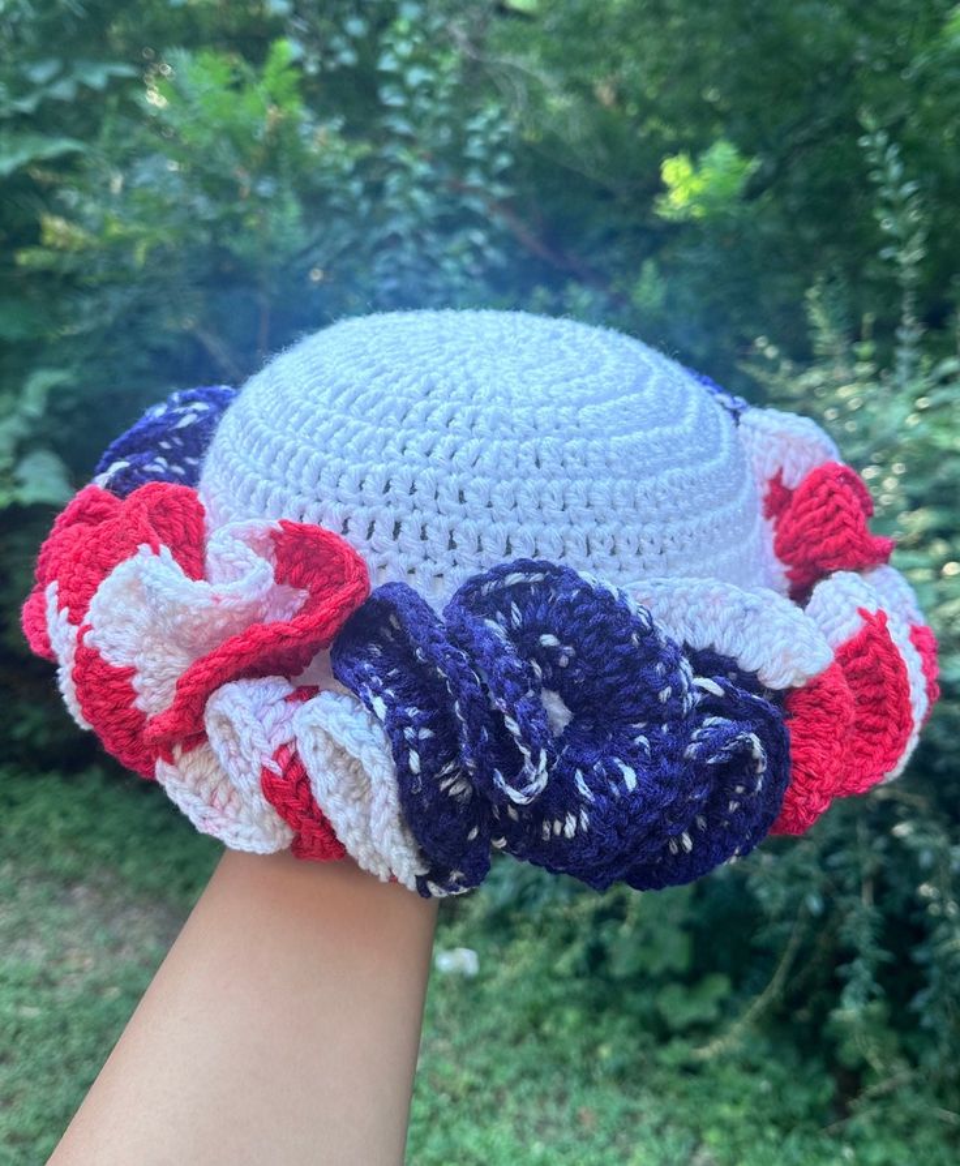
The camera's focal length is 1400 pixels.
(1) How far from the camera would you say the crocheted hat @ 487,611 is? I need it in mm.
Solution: That's 474 millimetres.
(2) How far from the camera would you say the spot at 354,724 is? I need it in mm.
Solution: That's 457 millimetres.
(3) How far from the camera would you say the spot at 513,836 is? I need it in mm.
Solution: That's 467 millimetres.
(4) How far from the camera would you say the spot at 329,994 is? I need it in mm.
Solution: That's 473 millimetres.
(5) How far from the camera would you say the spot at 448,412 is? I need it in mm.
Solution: That's 511 millimetres.
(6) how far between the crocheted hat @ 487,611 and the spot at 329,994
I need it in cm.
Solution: Roughly 14.0 centimetres.
